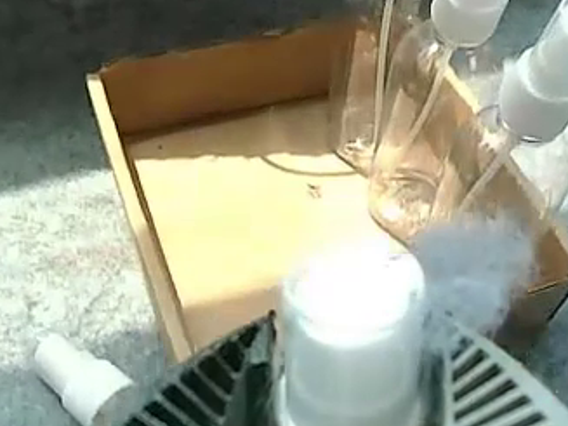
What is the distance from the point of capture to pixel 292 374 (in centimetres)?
11.8

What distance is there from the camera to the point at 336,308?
4.54 inches

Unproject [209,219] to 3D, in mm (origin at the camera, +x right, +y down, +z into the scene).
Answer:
(-32, 3, 339)

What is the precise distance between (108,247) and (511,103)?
17.8cm

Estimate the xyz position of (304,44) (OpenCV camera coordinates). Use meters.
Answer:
(0.010, -0.078, 0.363)

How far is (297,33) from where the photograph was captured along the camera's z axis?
359 mm

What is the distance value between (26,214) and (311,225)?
0.399ft

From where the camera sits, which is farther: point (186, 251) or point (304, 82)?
point (304, 82)

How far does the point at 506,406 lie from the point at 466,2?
0.168 metres

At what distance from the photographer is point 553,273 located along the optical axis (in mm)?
295

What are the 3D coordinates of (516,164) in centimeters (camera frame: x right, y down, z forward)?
(7.5, -1.6, 25.0)

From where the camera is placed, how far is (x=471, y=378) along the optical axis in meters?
0.115

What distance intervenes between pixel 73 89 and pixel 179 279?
0.404 feet

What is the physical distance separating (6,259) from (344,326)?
0.797ft

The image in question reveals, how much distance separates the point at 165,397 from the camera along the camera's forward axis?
0.114 metres

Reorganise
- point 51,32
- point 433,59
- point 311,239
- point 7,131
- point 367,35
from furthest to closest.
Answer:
point 51,32 → point 7,131 → point 311,239 → point 367,35 → point 433,59

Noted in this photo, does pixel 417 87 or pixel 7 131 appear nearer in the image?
pixel 417 87

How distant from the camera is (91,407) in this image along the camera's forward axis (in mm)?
266

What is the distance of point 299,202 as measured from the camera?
0.348 meters

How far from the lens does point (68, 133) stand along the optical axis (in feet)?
1.205

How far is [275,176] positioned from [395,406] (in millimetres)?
243

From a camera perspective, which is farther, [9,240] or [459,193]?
[9,240]

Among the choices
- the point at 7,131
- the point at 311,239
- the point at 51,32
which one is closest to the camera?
the point at 311,239
